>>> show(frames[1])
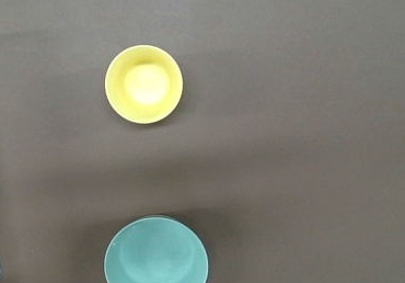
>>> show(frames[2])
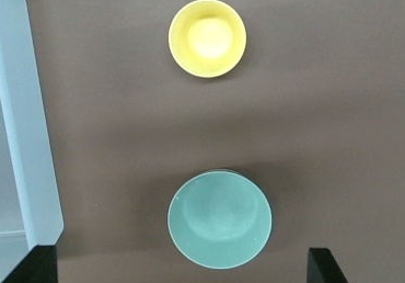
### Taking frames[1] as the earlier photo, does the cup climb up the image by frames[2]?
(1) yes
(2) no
(1) yes

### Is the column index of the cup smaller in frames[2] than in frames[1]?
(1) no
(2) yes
(1) no

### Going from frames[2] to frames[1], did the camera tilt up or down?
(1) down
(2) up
(2) up

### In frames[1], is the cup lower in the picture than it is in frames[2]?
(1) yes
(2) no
(1) yes

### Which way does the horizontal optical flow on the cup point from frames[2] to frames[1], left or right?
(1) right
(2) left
(2) left

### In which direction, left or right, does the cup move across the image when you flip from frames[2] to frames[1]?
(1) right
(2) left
(2) left

